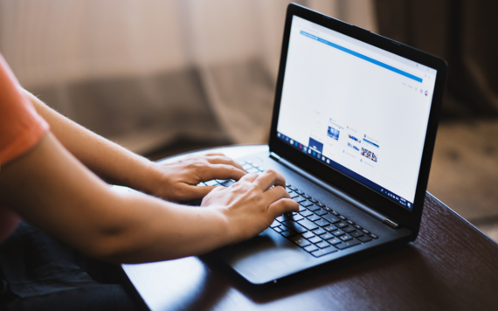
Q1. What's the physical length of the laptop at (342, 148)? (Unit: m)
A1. About 0.363 m, I think.

